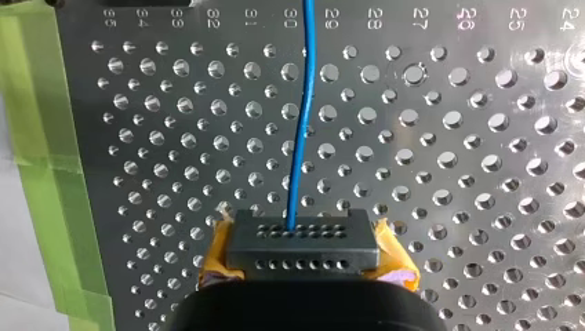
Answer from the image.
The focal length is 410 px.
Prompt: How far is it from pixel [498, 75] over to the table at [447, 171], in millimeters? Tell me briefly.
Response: That's roughly 50 mm.

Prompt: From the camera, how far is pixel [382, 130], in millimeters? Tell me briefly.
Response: Approximately 209 mm.

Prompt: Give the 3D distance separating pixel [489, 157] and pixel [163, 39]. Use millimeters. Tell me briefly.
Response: approx 176 mm

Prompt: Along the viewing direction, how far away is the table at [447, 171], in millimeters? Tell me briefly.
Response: It's roughly 208 mm from the lens.

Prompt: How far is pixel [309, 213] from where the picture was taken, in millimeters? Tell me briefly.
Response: I'd say 235 mm.

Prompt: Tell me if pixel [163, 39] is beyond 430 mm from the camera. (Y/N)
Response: N

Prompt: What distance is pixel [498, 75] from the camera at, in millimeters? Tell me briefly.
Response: The camera is 187 mm from pixel [498, 75].

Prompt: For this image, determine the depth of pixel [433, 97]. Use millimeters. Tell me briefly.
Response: 198 mm from the camera.

